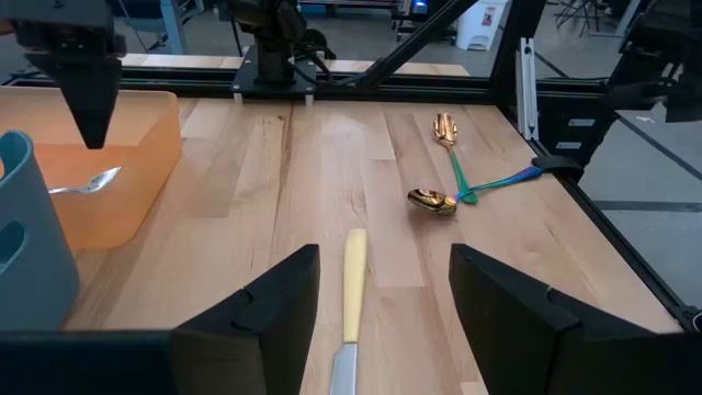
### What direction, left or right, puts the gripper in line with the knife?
left

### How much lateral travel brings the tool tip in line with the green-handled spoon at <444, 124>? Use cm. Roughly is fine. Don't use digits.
right: eleven centimetres

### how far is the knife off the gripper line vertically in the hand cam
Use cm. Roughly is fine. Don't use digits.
down: thirteen centimetres

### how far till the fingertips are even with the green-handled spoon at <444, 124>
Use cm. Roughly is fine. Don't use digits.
forty centimetres

